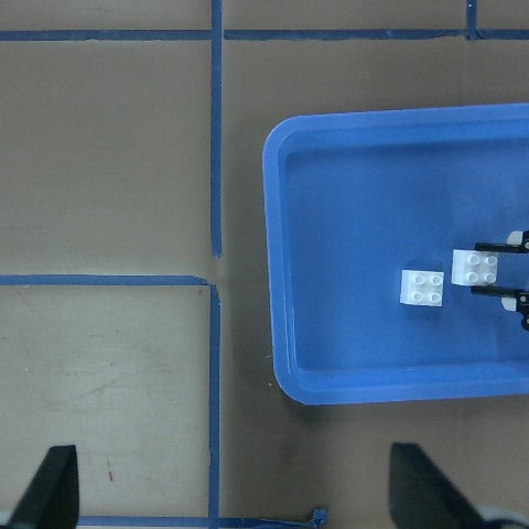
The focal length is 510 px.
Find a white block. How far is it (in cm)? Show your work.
Pixel: (422, 287)
Endpoints: (402, 286), (442, 289)
Apparent size = sqrt((442 - 402)^2 + (289 - 286)^2) = 40 px
Actual size: about 3.7 cm
Distance = focal length * actual size / apparent size = 510 * 3.7 / 40 = 47.2 cm
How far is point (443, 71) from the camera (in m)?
0.50
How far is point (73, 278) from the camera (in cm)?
50.7
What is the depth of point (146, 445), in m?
0.51
